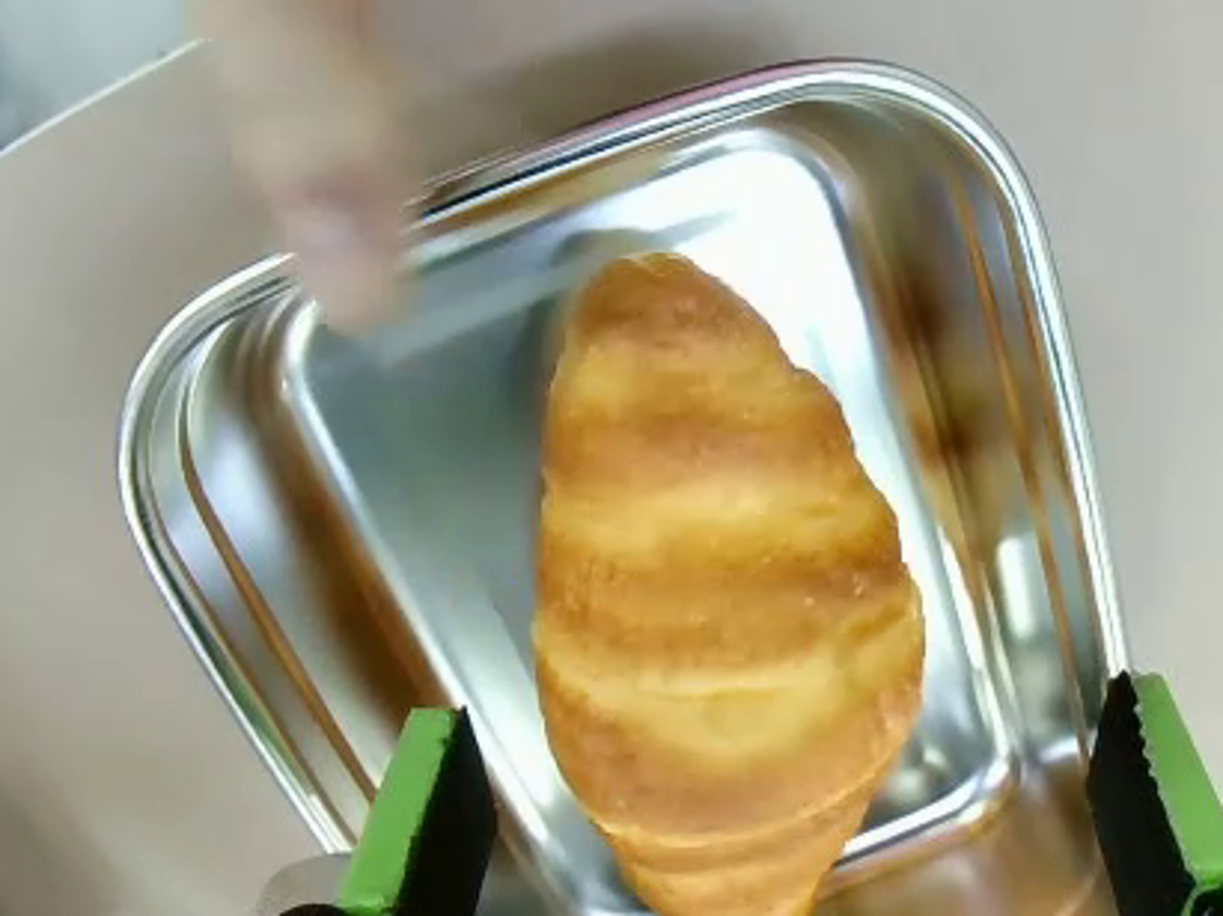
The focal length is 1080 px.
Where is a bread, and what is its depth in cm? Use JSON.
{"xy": [721, 596], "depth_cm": 14.6}
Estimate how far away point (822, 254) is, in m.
0.18
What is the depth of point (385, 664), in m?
0.20
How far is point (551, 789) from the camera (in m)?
0.22
